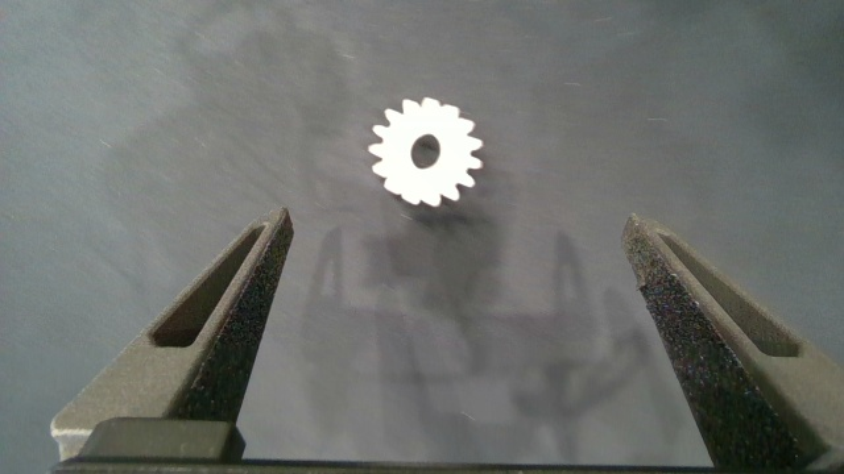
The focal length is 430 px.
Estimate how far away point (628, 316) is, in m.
0.201
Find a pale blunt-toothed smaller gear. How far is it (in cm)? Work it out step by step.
Position in the image: (429, 117)
Endpoints: (408, 202), (443, 104)
Span in pixels = √((443 − 408)² + (202 − 104)²) = 104 px
Actual span ≈ 4.2 cm
Distance from the camera = focal length × actual span ÷ span in pixels = 430 × 4.2 ÷ 104 = 17.4 cm
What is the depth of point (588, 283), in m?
0.200
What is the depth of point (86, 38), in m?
0.191
